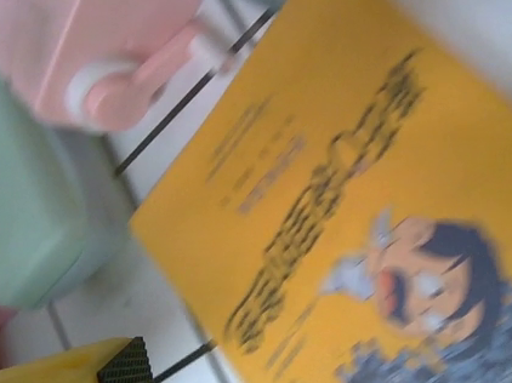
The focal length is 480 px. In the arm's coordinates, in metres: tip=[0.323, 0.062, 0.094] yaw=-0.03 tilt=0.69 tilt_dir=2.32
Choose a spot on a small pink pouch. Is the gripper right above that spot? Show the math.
Small pink pouch: at (84, 17)
Where the gripper would land: (439, 291)
Offset right in the image ≈ -0.119 m
Offset up in the image ≈ 0.099 m
Image right, in the arm's axes = (cos(yaw), sin(yaw)) = (cos(-0.03), sin(-0.03)) = (1.000, -0.030)
Image up, in the arm's axes = (-sin(yaw), cos(yaw)) = (0.030, 1.000)
Move = offset right × image right + offset up × image up = -0.119 × (1.000, -0.030) + 0.099 × (0.030, 1.000) = (-0.116, 0.103) m
Goal = tip + move = (0.323, 0.062) + (-0.116, 0.103) = (0.207, 0.165) m
Length of the move = √((-0.116)² + 0.103²) = 0.155 m
Lined up (within 0.02 m)? 0.155 ≥ 0.02, so no
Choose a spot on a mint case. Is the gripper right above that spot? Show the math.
Mint case: at (7, 179)
Where the gripper would land: (439, 291)
Offset right in the image ≈ -0.185 m
Offset up in the image ≈ 0.041 m
Image right, in the arm's axes = (cos(yaw), sin(yaw)) = (cos(-0.03), sin(-0.03)) = (1.000, -0.030)
Image up, in the arm's axes = (-sin(yaw), cos(yaw)) = (0.030, 1.000)
Move = offset right × image right + offset up × image up = -0.185 × (1.000, -0.030) + 0.041 × (0.030, 1.000) = (-0.184, 0.047) m
Goal = tip + move = (0.323, 0.062) + (-0.184, 0.047) = (0.139, 0.109) m
Length of the move = √((-0.184)² + 0.047²) = 0.190 m
Lined up (within 0.02 m)? 0.190 ≥ 0.02, so no
